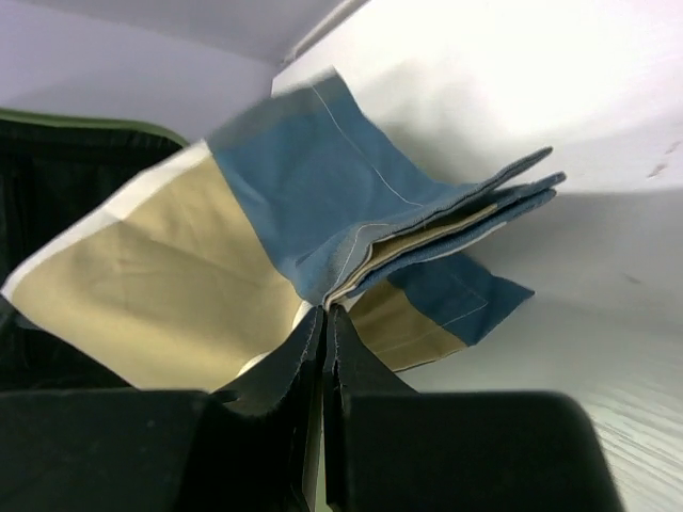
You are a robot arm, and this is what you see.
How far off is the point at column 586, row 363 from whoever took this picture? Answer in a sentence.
It's roughly 215 mm from the lens.
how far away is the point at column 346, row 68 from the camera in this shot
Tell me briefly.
483 mm.
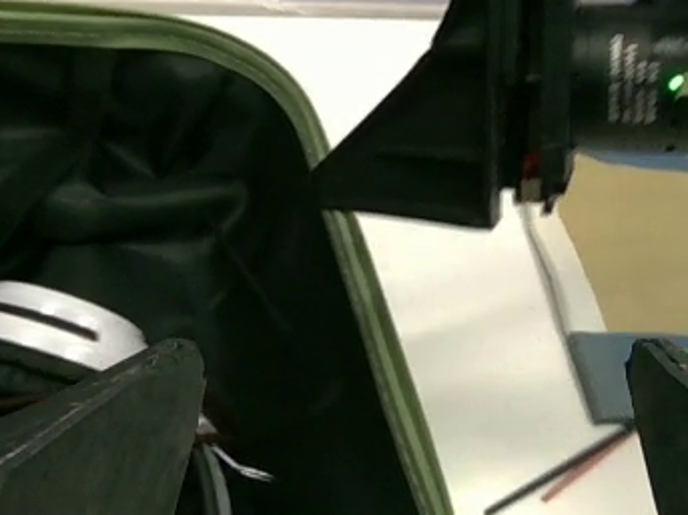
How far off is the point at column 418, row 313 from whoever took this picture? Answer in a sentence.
It's roughly 547 mm from the lens.
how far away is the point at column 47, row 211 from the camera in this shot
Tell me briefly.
471 mm.
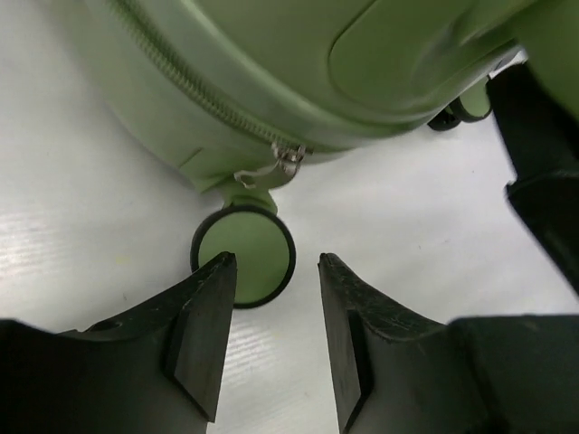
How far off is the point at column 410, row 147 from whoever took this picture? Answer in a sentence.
It's roughly 349 mm from the lens.
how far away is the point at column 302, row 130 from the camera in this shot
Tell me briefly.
111 mm.
